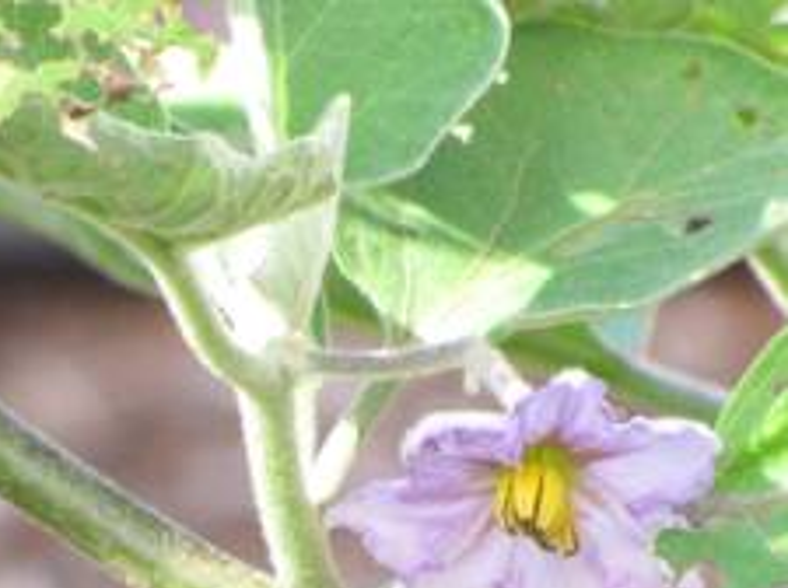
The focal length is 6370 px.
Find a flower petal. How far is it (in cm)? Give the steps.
Position in the image: (411, 523)
Edge pixels: (330, 519), (485, 526)
Span in pixels = √((485 − 330)² + (526 − 519)²) = 155 px
Real span ≈ 1.7 cm
Distance from the camera = focal length × real span / span in pixels = 6370 × 1.7 / 155 = 69.9 cm
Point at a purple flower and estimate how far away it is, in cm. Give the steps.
Position in the image: (534, 509)
Edge pixels: (337, 523), (709, 477)
Span in pixels = √((709 − 337)² + (523 − 477)²) = 375 px
Real span ≈ 4.1 cm
Distance from the camera = focal length × real span / span in pixels = 6370 × 4.1 / 375 = 69.6 cm
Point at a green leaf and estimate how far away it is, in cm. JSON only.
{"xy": [152, 173], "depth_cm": 62.2}
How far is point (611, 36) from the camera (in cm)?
69.2
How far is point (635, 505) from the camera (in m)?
0.700
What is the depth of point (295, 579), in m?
0.708
